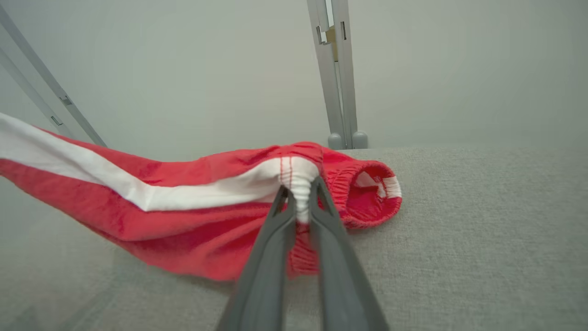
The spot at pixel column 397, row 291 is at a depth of 163 millimetres.
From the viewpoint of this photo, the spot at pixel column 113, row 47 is 645 millimetres away.
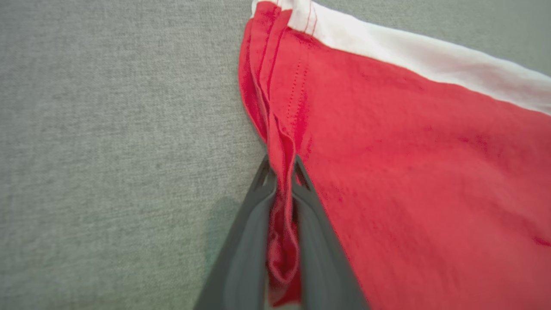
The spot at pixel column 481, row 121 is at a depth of 124 millimetres.
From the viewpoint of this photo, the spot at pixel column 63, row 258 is 74 millimetres away.
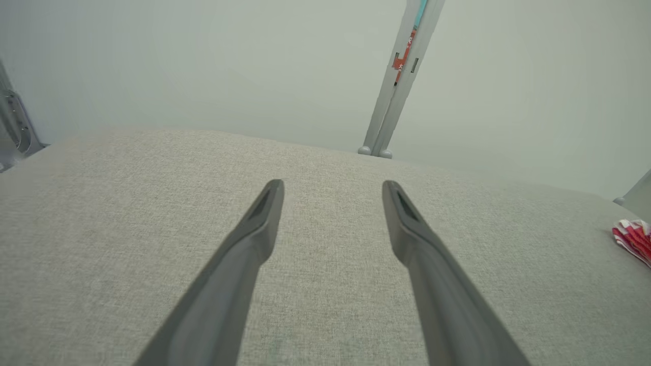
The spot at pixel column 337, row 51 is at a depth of 587 millimetres.
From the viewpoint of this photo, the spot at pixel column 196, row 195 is 257 millimetres away.
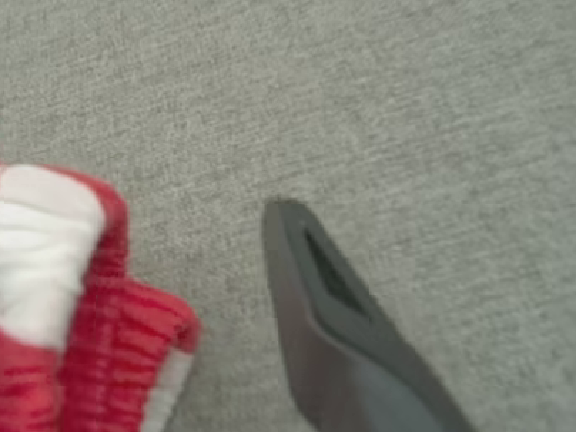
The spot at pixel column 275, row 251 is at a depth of 102 millimetres.
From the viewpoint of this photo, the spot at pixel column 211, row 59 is 161 millimetres away.
